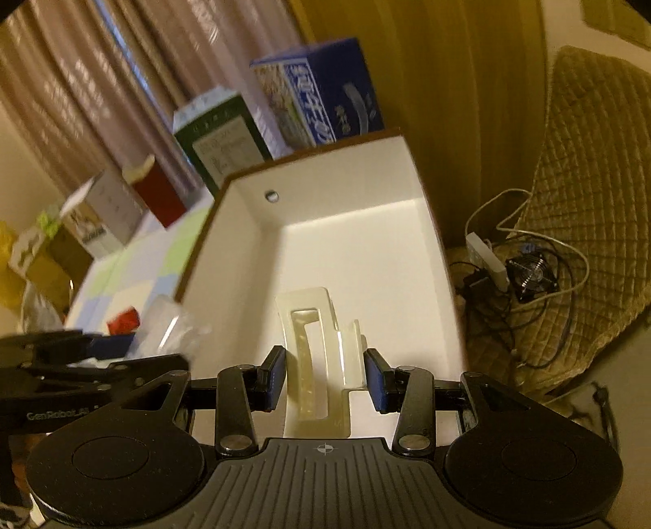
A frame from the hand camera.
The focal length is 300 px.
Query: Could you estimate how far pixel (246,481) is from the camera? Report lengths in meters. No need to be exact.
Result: Maybe 0.05 m.
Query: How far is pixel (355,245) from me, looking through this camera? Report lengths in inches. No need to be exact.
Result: Roughly 15 in.
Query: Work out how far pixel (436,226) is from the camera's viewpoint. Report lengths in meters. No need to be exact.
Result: Depth: 0.23 m.
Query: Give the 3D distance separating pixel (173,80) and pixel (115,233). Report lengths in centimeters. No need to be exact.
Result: Roughly 93 cm in a straight line.
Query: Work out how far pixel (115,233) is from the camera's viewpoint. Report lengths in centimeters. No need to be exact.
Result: Roughly 62 cm.
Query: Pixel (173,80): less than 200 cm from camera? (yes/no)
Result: yes
